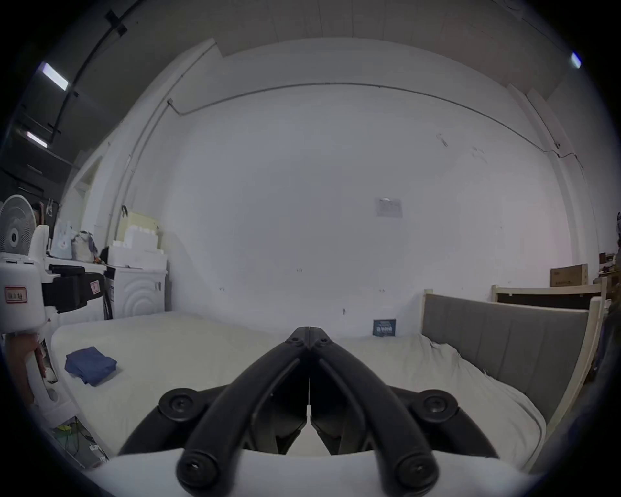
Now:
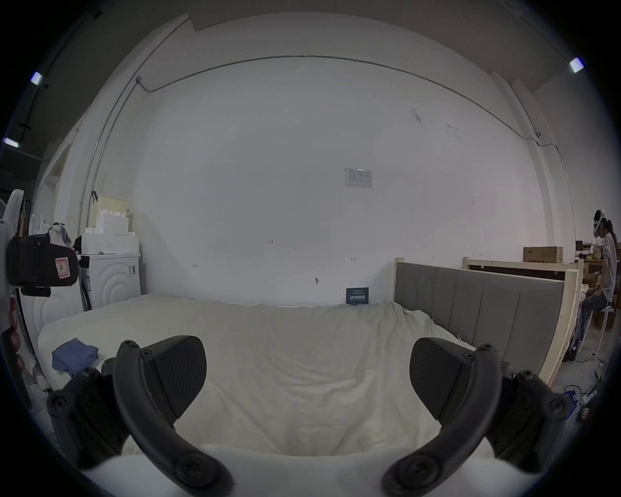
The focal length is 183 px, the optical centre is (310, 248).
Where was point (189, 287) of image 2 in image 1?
[214, 309]
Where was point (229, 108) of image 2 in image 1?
[259, 135]
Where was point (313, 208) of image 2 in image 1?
[343, 238]
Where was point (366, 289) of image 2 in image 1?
[393, 321]
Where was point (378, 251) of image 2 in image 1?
[407, 282]
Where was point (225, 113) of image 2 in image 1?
[256, 140]
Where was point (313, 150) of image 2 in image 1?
[343, 179]
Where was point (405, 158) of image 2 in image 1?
[433, 185]
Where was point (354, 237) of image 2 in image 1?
[382, 268]
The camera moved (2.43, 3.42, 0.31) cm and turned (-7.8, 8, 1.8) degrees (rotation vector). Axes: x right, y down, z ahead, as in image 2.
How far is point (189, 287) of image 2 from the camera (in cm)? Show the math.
Same point in image 1: (214, 309)
Lens distortion: too large to triangulate
Depth by eye ≈ 128.3 cm
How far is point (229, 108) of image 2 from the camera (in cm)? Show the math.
Same point in image 1: (259, 135)
Lens distortion: too large to triangulate
Depth by eye ≈ 132.4 cm
